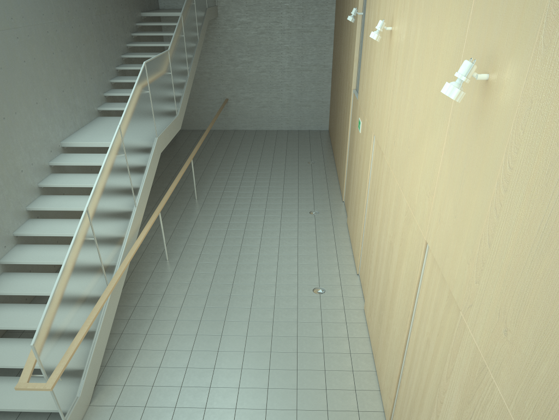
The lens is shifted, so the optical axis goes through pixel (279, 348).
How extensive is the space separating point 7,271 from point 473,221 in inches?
228

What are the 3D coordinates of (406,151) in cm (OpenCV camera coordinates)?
(111, -172, 405)

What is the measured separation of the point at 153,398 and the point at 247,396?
1.01 metres

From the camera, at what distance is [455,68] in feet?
9.34

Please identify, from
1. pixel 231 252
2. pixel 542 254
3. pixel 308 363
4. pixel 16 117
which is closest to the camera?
pixel 542 254

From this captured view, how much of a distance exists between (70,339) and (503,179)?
3.98m

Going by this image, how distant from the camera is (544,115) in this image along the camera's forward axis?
1807 millimetres

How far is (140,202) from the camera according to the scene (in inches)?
255

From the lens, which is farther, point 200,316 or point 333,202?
point 333,202

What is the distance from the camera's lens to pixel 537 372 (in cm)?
183

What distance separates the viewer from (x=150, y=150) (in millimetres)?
6950

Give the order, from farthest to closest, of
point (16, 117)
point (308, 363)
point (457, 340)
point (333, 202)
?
1. point (333, 202)
2. point (16, 117)
3. point (308, 363)
4. point (457, 340)

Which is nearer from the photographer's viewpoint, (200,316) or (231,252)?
(200,316)

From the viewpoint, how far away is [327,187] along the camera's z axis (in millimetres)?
10174

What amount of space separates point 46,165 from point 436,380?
6.59m

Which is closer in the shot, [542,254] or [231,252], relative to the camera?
[542,254]

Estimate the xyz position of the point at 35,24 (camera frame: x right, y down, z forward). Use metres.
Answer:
(-3.46, -4.59, 6.58)

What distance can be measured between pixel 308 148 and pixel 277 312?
8005mm

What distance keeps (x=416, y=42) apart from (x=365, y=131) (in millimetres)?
2807

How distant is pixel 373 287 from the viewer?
5670 millimetres

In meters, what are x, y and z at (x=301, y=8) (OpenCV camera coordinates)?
(0.57, -9.02, 12.31)

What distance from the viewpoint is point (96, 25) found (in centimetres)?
856

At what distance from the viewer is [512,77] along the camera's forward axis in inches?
82.0
